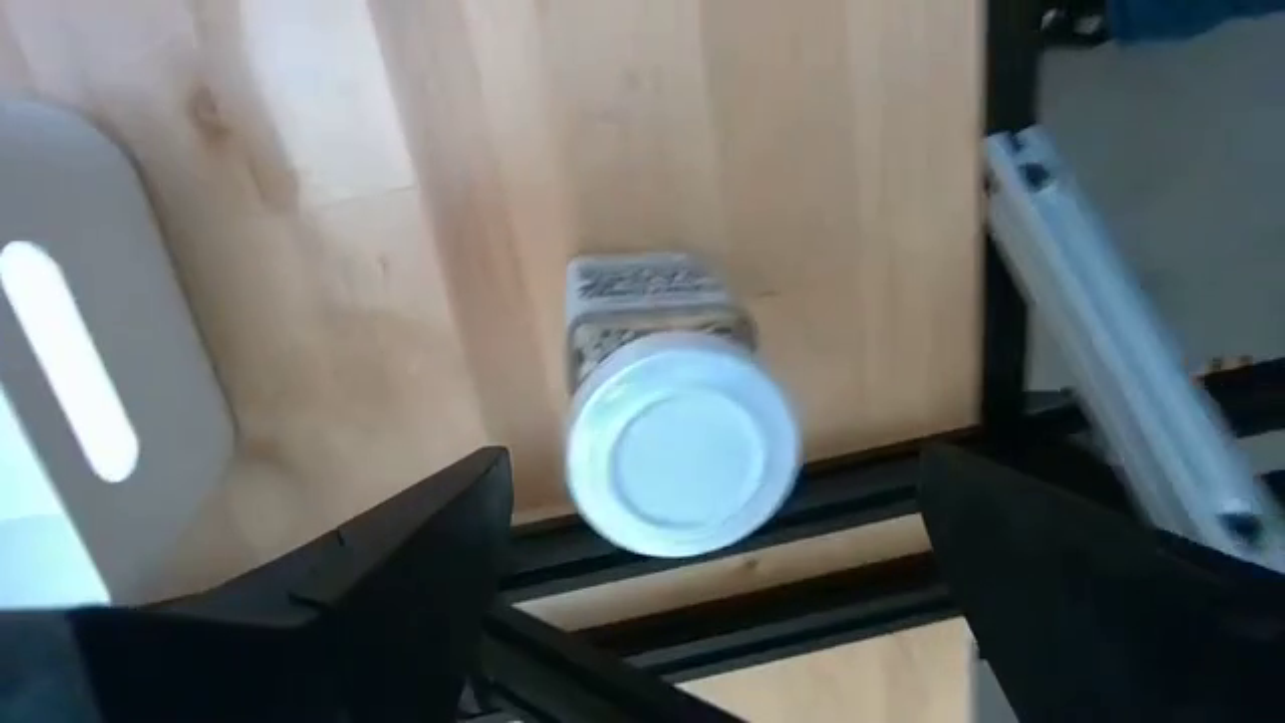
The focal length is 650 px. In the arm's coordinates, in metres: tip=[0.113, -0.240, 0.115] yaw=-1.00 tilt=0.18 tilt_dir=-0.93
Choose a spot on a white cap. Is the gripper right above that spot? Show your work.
White cap: pixel (685, 428)
Going straight down, the gripper lands at: (695, 459)
Gap right in the image: about -0.002 m
Gap up in the image: about 0.006 m
Image right, in the arm's axes = (cos(yaw), sin(yaw)) = (cos(-1.00), sin(-1.00)) = (0.540, -0.841)
Image up, in the arm's axes = (-sin(yaw), cos(yaw)) = (0.841, 0.540)
Move = gap right * image right + gap up * image up = -0.002 * (0.540, -0.841) + 0.006 * (0.841, 0.540) = (0.004, 0.005) m
Goal = tip + move = (0.113, -0.240) + (0.004, 0.005) = (0.117, -0.235) m
Length of the move = sqrt(0.004^2 + 0.005^2) = 0.006 m
Lined up (within 0.02 m)? 0.006 < 0.02, so yes
